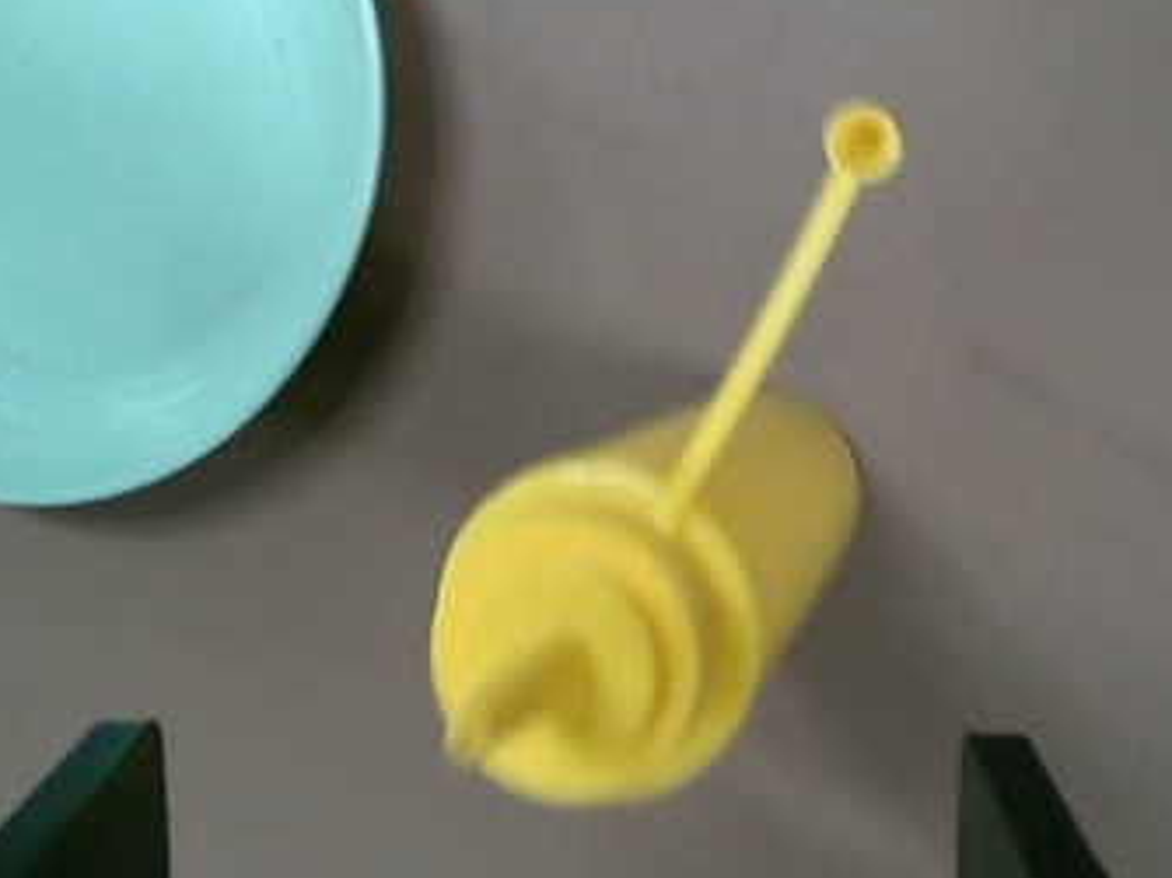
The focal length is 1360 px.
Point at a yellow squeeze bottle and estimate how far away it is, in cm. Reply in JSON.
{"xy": [627, 585], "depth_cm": 17.8}
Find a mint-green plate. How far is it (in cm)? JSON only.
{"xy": [50, 85], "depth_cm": 36.6}
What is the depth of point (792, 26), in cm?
32.1
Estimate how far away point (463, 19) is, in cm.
34.1
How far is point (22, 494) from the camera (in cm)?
34.0
